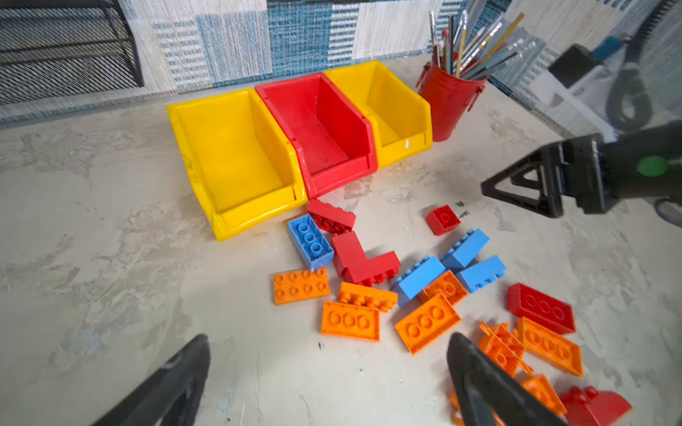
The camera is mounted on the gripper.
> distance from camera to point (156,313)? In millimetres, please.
Approximately 251 millimetres.
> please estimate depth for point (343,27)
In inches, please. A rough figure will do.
21 inches from the camera.
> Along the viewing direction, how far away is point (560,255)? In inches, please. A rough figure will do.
15 inches or so.
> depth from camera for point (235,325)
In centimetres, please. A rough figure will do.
The depth is 26 centimetres.
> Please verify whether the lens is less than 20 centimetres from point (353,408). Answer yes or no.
No.
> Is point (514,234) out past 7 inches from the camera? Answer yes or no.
Yes.
